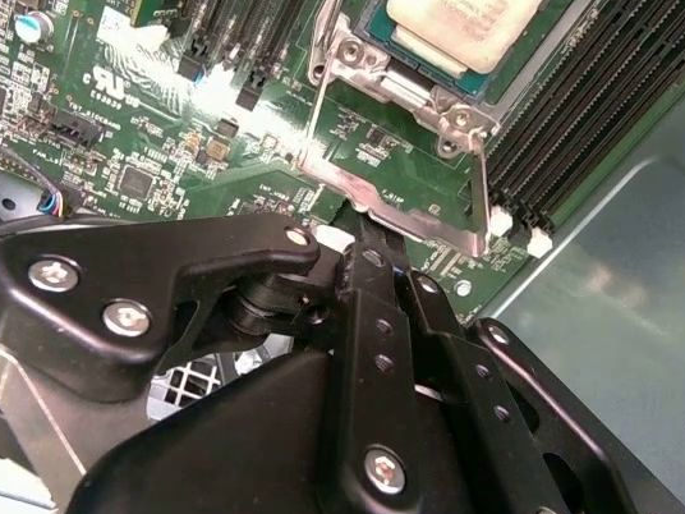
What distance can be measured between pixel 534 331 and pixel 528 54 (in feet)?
0.352

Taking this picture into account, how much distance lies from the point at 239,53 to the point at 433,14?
0.211 ft

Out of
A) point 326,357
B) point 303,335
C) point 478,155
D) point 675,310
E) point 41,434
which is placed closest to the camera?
point 41,434

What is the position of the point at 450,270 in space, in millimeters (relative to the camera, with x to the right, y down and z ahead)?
(48, 6, 228)

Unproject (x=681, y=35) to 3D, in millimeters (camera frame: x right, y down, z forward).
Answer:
(115, -75, 172)

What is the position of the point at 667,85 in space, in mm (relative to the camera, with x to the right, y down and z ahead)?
(115, -61, 179)

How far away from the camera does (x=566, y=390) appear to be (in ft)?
0.365

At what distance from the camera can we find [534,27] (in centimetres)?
17.0

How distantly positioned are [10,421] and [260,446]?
0.116ft

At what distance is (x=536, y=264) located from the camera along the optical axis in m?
0.221

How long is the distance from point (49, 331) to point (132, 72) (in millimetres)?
141

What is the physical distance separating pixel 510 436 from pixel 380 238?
72mm

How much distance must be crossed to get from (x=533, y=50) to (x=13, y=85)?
185 millimetres

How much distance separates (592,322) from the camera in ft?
0.604

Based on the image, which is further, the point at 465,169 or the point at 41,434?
the point at 465,169

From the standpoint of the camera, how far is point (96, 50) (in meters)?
0.172

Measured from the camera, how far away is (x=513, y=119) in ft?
0.619

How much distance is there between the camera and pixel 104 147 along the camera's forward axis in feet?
0.631

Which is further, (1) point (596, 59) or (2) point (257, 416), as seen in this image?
(1) point (596, 59)

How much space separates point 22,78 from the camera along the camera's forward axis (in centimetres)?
17.7

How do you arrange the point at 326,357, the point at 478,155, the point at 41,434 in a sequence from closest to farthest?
the point at 41,434
the point at 326,357
the point at 478,155

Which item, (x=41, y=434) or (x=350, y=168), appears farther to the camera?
(x=350, y=168)

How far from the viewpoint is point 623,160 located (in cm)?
19.8
